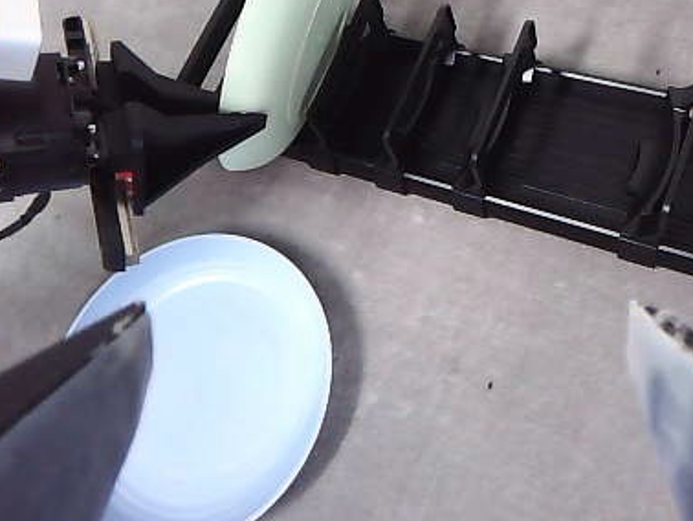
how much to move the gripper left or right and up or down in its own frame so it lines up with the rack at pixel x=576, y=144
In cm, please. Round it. Right 11 centimeters / down 11 centimeters.
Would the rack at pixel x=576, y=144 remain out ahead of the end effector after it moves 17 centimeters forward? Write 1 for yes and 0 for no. 1
